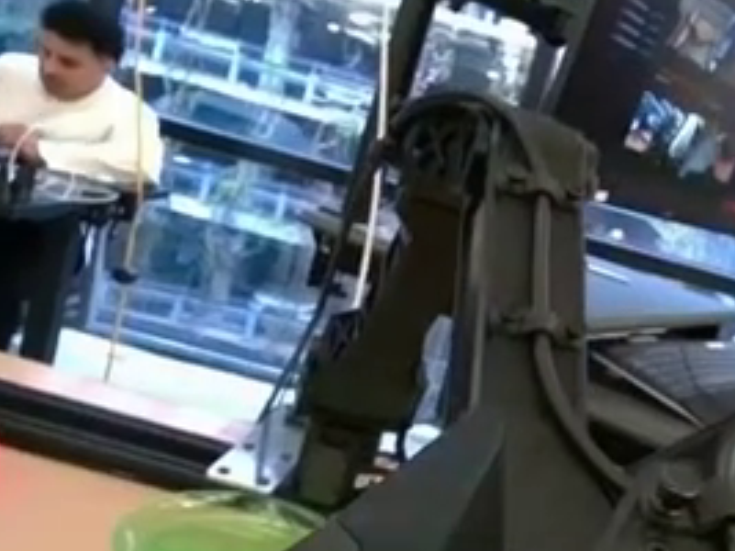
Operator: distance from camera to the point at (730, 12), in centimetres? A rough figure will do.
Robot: The depth is 106 centimetres.
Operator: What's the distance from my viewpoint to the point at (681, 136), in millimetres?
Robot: Somewhere near 1108 millimetres.
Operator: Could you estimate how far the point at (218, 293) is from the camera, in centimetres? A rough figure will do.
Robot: Approximately 351 centimetres.
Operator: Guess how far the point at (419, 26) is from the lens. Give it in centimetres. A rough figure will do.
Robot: Estimated at 119 centimetres.
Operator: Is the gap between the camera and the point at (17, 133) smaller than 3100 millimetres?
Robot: Yep.
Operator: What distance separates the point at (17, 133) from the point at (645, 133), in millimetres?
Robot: 1566 millimetres or so.
